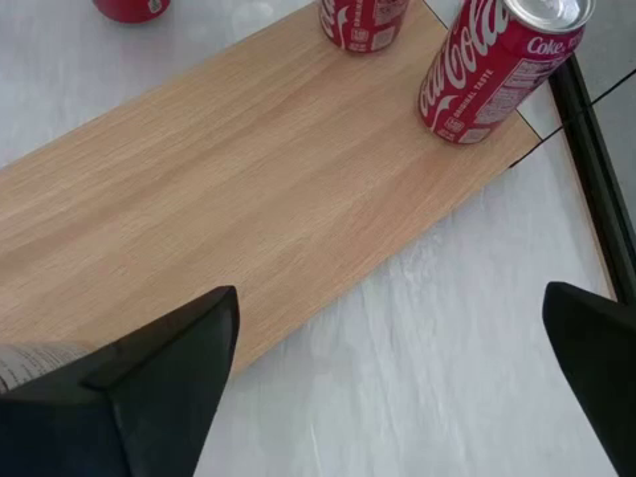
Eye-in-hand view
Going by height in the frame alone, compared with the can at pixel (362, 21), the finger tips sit lower.
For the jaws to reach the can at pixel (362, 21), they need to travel 1 millimeter to the left, 93 millimeters up and 236 millimeters forward.
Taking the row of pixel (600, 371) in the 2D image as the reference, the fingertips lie above it.
